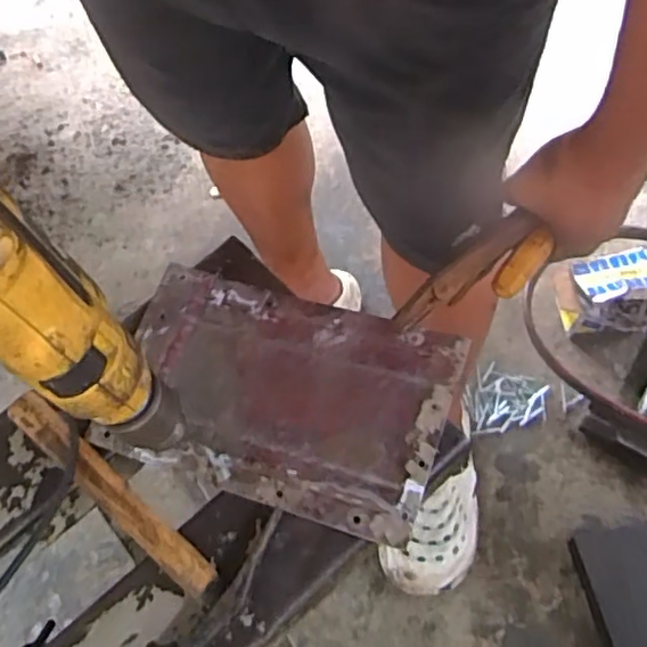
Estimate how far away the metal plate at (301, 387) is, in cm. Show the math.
Endpoints: (135, 336), (444, 444)
Physical span ≈ 24.7 cm
Span in the image = √((444 − 135)² + (444 − 336)²) = 327 px
Focal length ≈ 680 px
Distance = focal length × physical span / span in the image = 680 × 24.7 / 327 = 51.4 cm
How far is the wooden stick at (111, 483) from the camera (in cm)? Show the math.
Endpoints: (17, 399), (208, 588)
Physical span ≈ 19.1 cm
Span in the image = √((208 − 17)² + (588 − 399)²) = 269 px
Distance = focal length × physical span / span in the image = 680 × 19.1 / 269 = 48.3 cm
